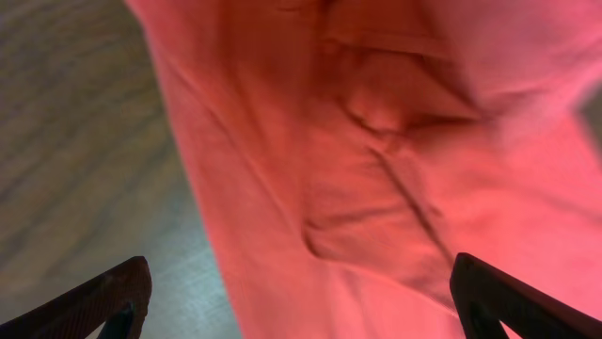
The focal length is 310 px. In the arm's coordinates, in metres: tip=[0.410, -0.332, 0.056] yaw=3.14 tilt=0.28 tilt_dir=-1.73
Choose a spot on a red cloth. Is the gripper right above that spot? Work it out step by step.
Red cloth: pixel (388, 151)
Where the gripper would land: (293, 216)
Error right in the image ~ 0.048 m
Error up in the image ~ 0.035 m
Image right, in the arm's axes = (cos(yaw), sin(yaw)) = (cos(3.14), sin(3.14)) = (-1.000, 0.002)
Image up, in the arm's axes = (-sin(yaw), cos(yaw)) = (-0.002, -1.000)
Move = error right * image right + error up * image up = 0.048 * (-1.000, 0.002) + 0.035 * (-0.002, -1.000) = (-0.048, -0.035) m
Target = tip + move = (0.410, -0.332) + (-0.048, -0.035) = (0.362, -0.367) m
Length of the move = sqrt((-0.048)**2 + (-0.035)**2) = 0.059 m
Lined up (within 0.02 m)? 0.059 >= 0.02, so no
